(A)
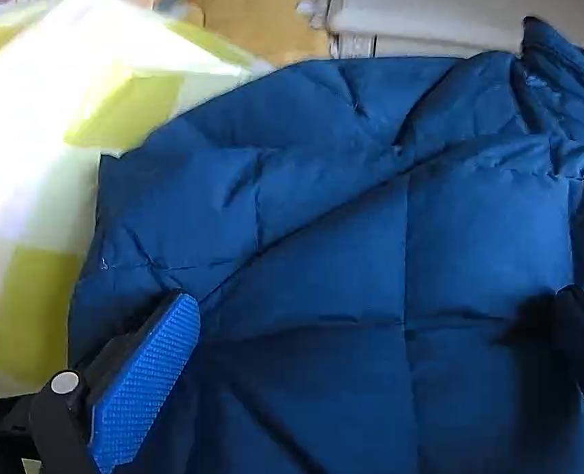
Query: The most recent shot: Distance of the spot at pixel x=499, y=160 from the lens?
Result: 13.3 cm.
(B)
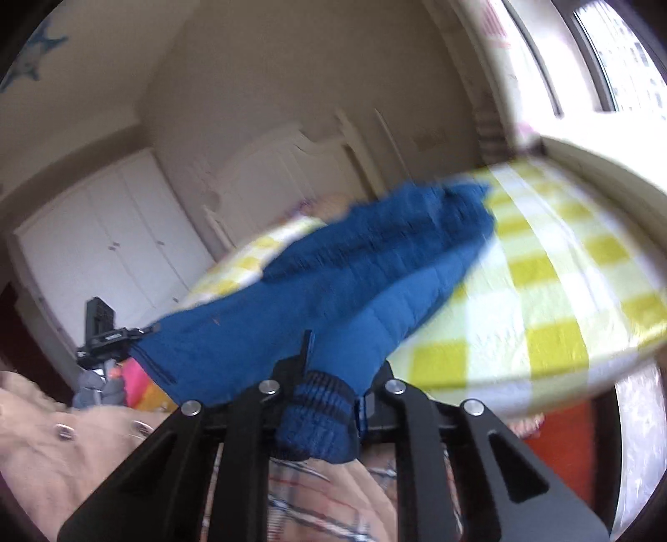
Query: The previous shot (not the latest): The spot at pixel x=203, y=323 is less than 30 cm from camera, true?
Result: Yes.
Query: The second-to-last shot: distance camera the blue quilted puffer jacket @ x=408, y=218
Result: 12.5 cm.
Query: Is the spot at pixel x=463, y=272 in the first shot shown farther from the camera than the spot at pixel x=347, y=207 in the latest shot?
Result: No.
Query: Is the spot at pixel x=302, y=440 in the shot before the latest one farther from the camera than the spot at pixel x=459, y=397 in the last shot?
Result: No.
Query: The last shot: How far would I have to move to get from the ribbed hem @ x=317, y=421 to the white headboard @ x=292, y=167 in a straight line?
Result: 168.1 cm.
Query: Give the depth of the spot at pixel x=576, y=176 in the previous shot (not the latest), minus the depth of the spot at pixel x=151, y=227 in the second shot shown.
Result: -189.2 cm.
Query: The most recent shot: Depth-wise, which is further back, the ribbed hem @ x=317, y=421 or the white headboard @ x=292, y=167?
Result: The white headboard.
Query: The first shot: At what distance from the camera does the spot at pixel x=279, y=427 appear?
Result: 9.9 cm.
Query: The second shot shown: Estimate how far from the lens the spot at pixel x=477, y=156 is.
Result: 109.0 cm.
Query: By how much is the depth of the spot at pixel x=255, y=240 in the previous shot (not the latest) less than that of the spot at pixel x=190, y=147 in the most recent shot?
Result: 168.6 cm.
